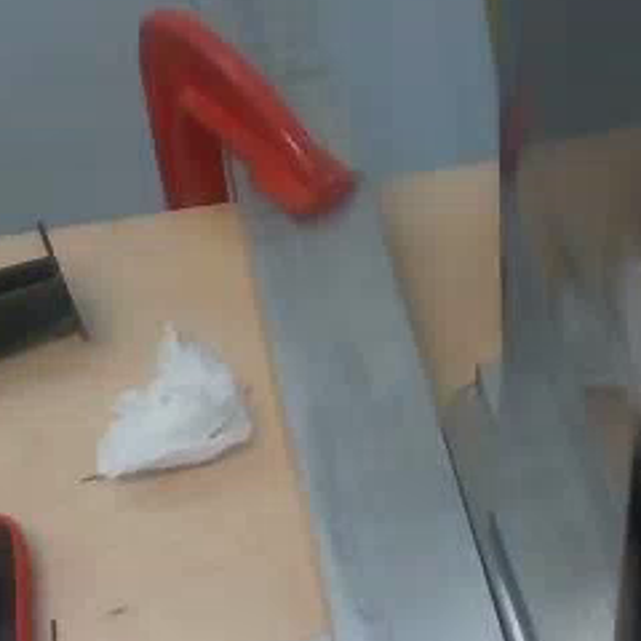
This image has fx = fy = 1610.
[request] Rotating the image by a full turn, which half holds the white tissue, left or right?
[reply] left
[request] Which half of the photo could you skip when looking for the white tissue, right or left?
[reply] right
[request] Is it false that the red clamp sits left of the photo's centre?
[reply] no
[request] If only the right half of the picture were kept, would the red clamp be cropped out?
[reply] yes
